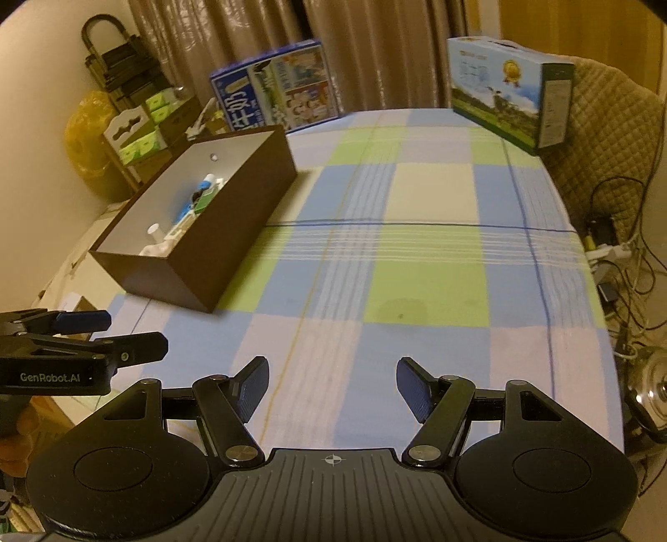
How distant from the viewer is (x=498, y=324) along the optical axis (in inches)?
12.35

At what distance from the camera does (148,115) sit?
130.8cm

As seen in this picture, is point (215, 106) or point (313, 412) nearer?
point (313, 412)

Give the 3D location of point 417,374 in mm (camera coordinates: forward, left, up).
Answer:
(108, -31, -32)

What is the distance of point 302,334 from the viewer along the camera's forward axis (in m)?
0.365

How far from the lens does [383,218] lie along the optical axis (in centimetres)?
46.3

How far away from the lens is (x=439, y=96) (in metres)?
1.297

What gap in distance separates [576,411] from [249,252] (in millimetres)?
492

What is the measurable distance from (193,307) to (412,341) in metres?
0.304

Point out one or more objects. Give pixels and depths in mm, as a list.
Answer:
- checked tablecloth [417,259]: 401 mm
- blue-and-green gift box [509,92]: 446 mm
- brown box [246,209]: 459 mm
- blue milk carton [275,92]: 637 mm

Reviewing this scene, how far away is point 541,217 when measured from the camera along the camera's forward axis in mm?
394

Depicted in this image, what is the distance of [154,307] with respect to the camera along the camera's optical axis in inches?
17.70

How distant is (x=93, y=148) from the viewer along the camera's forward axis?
1.147 metres

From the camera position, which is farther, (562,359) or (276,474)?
(562,359)

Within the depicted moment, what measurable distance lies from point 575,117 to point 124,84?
2.193 m

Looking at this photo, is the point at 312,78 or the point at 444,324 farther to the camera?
the point at 312,78

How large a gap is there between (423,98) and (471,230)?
4.432ft

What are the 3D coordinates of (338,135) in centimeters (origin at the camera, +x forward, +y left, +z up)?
(67.3, -1.1, 35.9)
